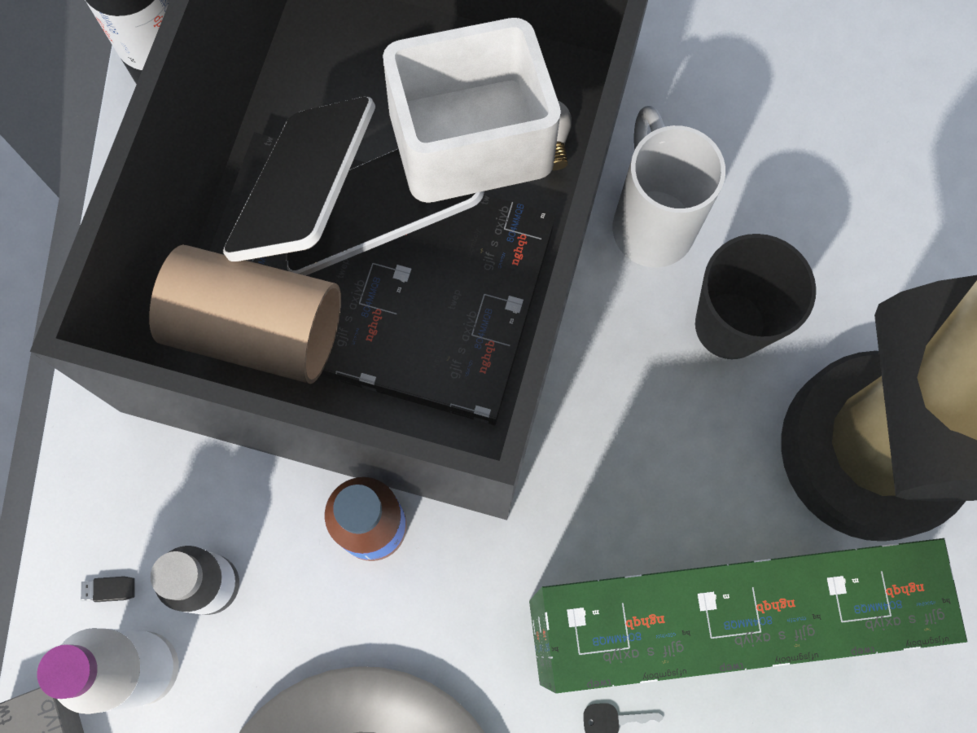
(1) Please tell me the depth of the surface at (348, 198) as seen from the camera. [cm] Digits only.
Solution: 80.0
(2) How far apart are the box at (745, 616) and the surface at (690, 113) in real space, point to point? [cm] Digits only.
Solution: 43.8
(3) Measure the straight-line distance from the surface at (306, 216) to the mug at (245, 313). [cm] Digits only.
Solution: 7.4
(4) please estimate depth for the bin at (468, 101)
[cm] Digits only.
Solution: 77.5
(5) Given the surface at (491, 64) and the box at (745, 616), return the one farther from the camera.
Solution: surface at (491, 64)
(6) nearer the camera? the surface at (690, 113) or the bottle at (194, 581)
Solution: bottle at (194, 581)
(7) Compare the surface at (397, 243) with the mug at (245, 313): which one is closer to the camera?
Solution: mug at (245, 313)
